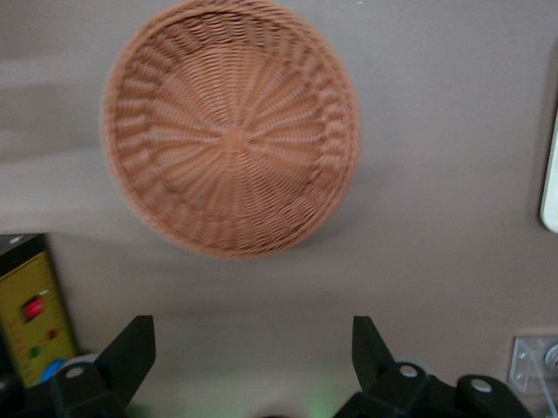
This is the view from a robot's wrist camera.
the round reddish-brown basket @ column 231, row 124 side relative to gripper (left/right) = left
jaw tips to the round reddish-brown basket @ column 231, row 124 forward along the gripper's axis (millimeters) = 279
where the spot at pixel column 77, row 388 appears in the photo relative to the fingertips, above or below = below
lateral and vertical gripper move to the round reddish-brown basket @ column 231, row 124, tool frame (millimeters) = 48 left, then 119 up
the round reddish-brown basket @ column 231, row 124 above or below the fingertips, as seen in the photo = above
